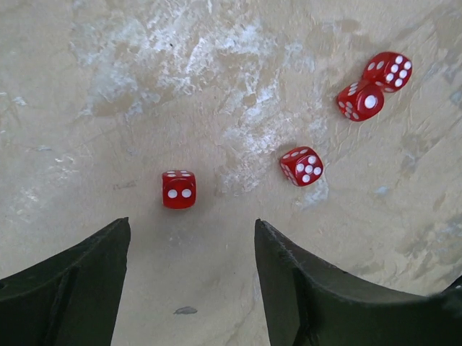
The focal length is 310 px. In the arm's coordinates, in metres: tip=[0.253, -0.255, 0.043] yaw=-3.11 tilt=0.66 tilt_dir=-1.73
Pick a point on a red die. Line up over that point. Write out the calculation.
Red die: pixel (299, 162)
Going straight down, the gripper lands at: (185, 205)
Error right in the image ~ 0.061 m
Error up in the image ~ 0.028 m
Image right, in the arm's axes = (cos(yaw), sin(yaw)) = (cos(-3.11), sin(-3.11)) = (-1.000, -0.032)
Image up, in the arm's axes = (-sin(yaw), cos(yaw)) = (0.032, -1.000)
Move = error right * image right + error up * image up = 0.061 * (-1.000, -0.032) + 0.028 * (0.032, -1.000) = (-0.060, -0.030) m
Target = tip + move = (0.253, -0.255) + (-0.060, -0.030) = (0.193, -0.285) m
Length of the move = sqrt((-0.060)**2 + (-0.030)**2) = 0.067 m
Lined up before the move (within 0.02 m)? 0.067 >= 0.02, so no
